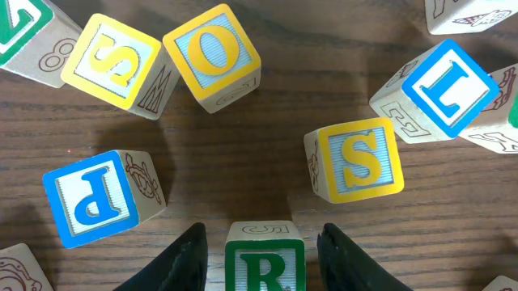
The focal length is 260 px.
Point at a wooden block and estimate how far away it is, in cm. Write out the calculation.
Location: (119, 68)
Edges: (108, 101), (140, 32)
Span in pixels = √((140 - 108)² + (101 - 32)²) = 76 px
Physical span ≈ 2.9 cm
Depth = focal length × physical span / span in pixels = 260 × 2.9 / 76 = 9.9 cm
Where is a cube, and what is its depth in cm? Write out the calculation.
Location: (351, 148)
Edges: (346, 123), (361, 198)
Span in pixels = √((361 - 346)² + (198 - 123)²) = 76 px
Physical span ≈ 2.9 cm
Depth = focal length × physical span / span in pixels = 260 × 2.9 / 76 = 9.9 cm
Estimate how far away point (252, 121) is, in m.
0.130
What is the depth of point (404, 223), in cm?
12.9
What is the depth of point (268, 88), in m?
0.131
